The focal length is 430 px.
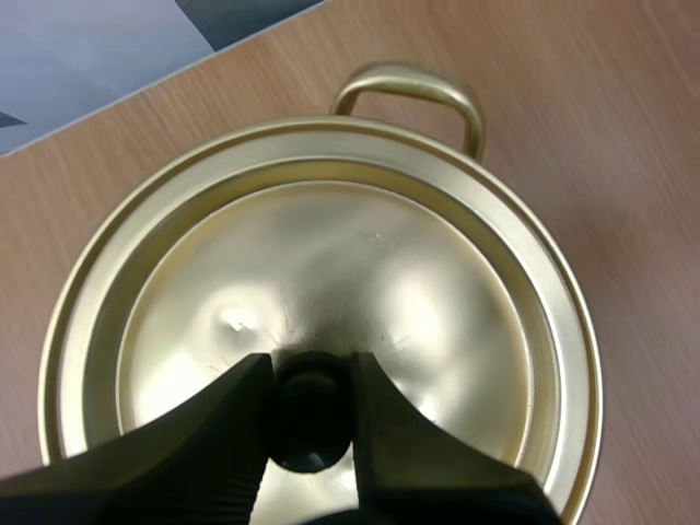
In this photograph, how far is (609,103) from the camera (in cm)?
22.3

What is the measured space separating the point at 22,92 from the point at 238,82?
0.145 m

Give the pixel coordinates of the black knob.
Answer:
(308, 407)

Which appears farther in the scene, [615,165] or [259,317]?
[615,165]

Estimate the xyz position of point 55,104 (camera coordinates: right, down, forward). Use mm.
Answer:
(-200, -104, 279)

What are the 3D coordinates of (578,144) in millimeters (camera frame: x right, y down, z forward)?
(116, -61, 222)

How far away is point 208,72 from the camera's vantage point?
0.231 m

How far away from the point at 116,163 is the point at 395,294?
17.9 cm

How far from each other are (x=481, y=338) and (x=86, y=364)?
130mm

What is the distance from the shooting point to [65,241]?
0.743ft

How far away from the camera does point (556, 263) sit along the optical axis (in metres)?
0.135

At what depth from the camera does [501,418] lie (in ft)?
0.467

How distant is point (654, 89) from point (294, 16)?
197mm

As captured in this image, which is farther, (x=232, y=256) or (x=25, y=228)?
(x=25, y=228)

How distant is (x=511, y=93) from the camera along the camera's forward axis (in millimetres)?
225

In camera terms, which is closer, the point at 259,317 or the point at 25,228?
the point at 259,317

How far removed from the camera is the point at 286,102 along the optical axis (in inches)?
9.02

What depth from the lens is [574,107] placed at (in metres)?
0.223
